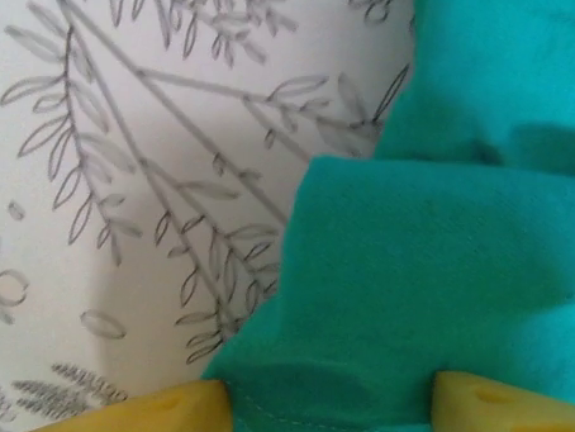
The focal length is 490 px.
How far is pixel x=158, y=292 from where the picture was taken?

8.7 cm

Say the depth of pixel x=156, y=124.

8.0 cm

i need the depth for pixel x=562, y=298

7.8 cm

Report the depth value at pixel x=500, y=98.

7.5 cm

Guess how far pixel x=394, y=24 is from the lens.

7.5 cm

